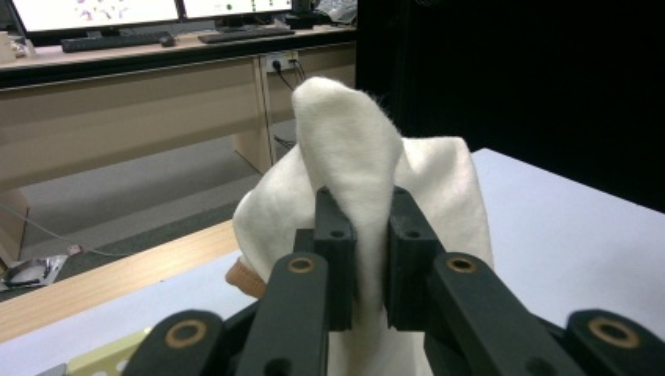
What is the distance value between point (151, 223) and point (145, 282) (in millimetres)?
1389

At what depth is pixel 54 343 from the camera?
1.068 feet

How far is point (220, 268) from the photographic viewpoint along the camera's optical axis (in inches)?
16.03

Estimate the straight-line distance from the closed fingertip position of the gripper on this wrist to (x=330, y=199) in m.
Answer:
0.020

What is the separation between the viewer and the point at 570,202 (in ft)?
1.634

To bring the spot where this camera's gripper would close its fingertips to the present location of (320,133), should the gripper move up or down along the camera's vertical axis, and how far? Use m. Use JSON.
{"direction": "up", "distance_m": 0.022}

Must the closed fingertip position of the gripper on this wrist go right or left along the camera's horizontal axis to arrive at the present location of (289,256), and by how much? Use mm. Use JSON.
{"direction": "left", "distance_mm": 19}

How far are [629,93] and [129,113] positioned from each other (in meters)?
1.681

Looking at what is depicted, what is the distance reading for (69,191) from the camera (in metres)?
1.927

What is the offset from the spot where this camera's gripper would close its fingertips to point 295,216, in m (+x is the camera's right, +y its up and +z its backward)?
(-0.022, -0.003, -0.006)

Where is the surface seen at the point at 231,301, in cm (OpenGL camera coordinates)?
(-10.7, -12.1, -36.3)

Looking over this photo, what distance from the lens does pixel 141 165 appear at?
86.20 inches

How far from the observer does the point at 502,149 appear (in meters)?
1.210

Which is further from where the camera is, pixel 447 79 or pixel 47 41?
pixel 47 41

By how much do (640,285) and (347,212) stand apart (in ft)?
1.432

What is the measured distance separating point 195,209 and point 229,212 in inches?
7.62

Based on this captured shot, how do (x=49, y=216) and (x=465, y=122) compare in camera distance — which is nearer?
(x=465, y=122)

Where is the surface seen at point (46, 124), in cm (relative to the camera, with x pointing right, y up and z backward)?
(-106.0, 23.8, -125.2)

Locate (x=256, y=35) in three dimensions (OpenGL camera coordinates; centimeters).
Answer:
(-34.9, 71.1, -157.2)

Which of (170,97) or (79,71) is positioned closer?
(79,71)

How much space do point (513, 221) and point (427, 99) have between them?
1.056m

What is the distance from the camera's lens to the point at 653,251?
406 mm

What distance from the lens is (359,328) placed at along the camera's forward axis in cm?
9.3

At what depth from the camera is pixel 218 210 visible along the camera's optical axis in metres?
1.722

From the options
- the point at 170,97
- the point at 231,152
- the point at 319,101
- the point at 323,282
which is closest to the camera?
the point at 323,282

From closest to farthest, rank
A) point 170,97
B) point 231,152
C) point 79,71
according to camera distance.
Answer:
1. point 79,71
2. point 170,97
3. point 231,152

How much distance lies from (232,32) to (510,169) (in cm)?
151.0
